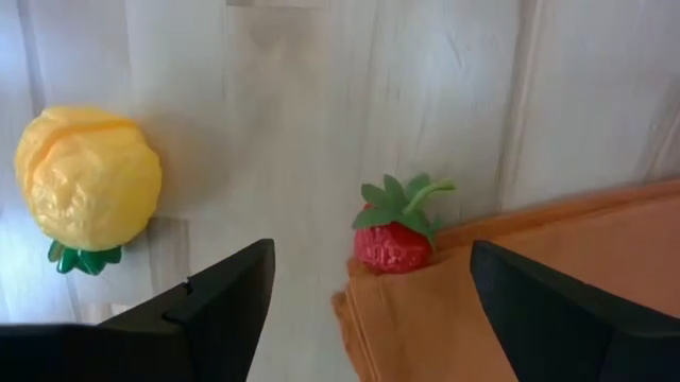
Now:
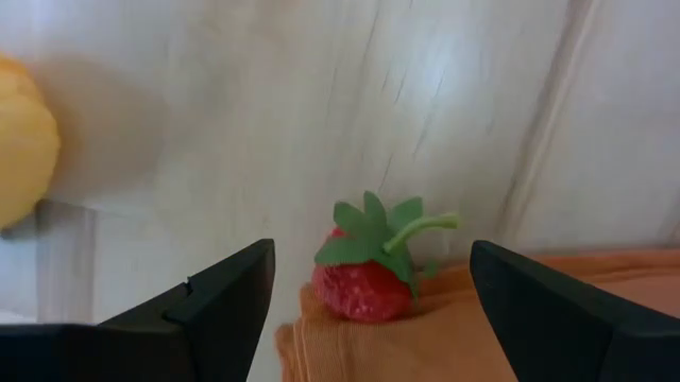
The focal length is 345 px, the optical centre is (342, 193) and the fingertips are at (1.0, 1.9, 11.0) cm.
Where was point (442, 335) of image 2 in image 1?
[461, 279]
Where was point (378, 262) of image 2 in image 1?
[400, 223]
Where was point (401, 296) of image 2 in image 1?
[421, 248]
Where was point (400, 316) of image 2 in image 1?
[423, 264]
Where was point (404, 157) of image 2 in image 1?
[410, 146]
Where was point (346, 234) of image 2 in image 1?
[373, 206]
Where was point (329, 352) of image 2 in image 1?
[374, 300]
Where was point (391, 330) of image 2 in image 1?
[419, 278]
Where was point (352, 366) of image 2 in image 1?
[393, 310]
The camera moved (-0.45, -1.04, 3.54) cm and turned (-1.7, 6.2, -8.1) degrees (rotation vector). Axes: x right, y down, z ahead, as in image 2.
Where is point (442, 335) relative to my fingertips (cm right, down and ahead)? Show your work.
Match in image 1: (461, 279)
Lens distortion: small
Corrected for the turn = (461, 279) rotated by (1.7, -6.2, 8.1) degrees = (408, 279)
Shift in y = 279 − 335 = -56 px
Pixels from centre = 279 − 193 = 86 px
Depth = (focal length × move down − pixels from centre × move ahead) ÷ shift = (345 × (-1.04) − 86 × 3.54) ÷ (-56) = (-358.8 − 304.44) ÷ (-56) = -663.24 ÷ (-56) = 11.8 cm
Right of the camera = (x − centre x) × depth ÷ focal length = (442 − 342) × 11.8 ÷ 345 = 3.4 cm
Down from the camera = (y − centre y) × depth ÷ focal length = (335 − 193) × 11.8 ÷ 345 = 4.9 cm
From the fingertips = (right, down, depth) − fingertips = (3.4, 4.9, 11.8) − (1.0, 1.9, 11.0) = (2.4, 3.0, 0.8) cm
Between the fingers? no
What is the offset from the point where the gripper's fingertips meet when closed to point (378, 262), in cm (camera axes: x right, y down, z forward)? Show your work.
Match in image 1: (400, 223)
Lens distortion: small
Corrected for the turn = (400, 223) rotated by (1.7, -6.2, 8.1) degrees = (358, 218)
Shift in y = 218 − 262 = -44 px
Pixels from centre = 218 − 193 = 25 px
Depth = (focal length × move down − pixels from centre × move ahead) ÷ shift = (345 × (-1.04) − 25 × 3.54) ÷ (-44) = (-358.8 − 88.5) ÷ (-44) = -447.3 ÷ (-44) = 10.2 cm
Right of the camera = (x − centre x) × depth ÷ focal length = (378 − 342) × 10.2 ÷ 345 = 1.1 cm
Down from the camera = (y − centre y) × depth ÷ focal length = (262 − 193) × 10.2 ÷ 345 = 2.0 cm
From the fingertips = (right, down, depth) − fingertips = (1.1, 2.0, 10.2) − (1.0, 1.9, 11.0) = (0.1, 0.1, -0.8) cm
Between the fingers? yes
